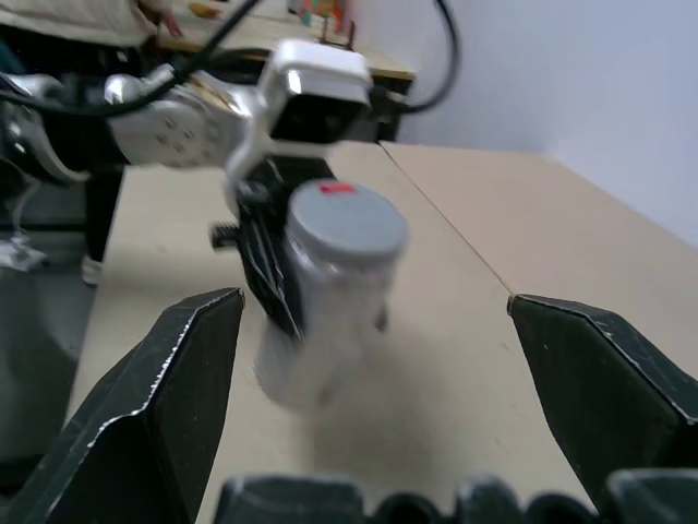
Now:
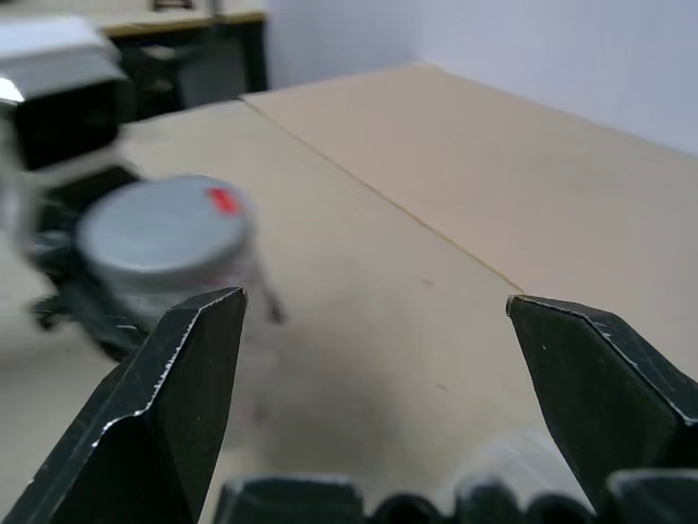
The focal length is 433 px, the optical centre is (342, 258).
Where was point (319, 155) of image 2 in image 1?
[437, 208]
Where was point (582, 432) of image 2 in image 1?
on the gripper
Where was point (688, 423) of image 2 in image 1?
on the gripper
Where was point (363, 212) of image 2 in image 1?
[469, 266]
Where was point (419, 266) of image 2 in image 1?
[511, 327]
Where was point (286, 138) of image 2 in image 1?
[411, 185]
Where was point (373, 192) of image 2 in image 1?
[481, 253]
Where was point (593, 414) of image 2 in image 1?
on the gripper
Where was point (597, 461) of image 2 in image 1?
on the gripper
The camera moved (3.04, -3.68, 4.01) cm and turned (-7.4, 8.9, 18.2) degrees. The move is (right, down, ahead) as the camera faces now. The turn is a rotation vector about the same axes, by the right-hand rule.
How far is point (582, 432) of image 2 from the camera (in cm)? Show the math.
Same point in image 1: it moves with the camera, so can't triangulate
Depth by eye ~ 7.5 cm
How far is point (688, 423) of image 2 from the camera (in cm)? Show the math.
Same point in image 1: it moves with the camera, so can't triangulate
Depth by eye ~ 5.6 cm
